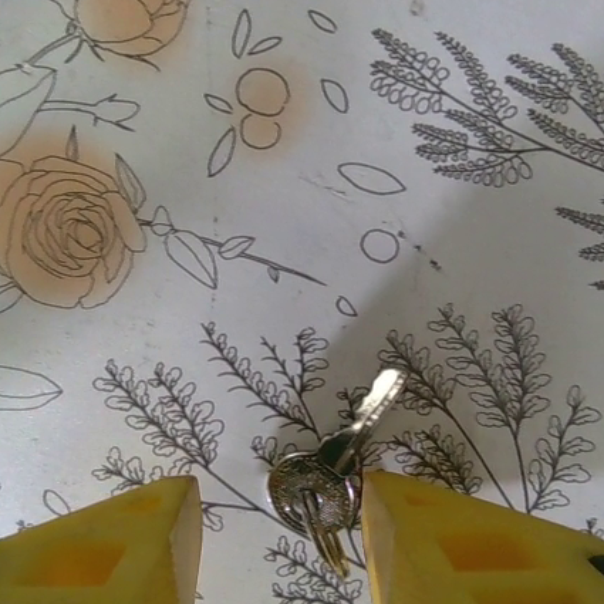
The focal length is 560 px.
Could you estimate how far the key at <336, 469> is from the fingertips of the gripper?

0.4 inches.

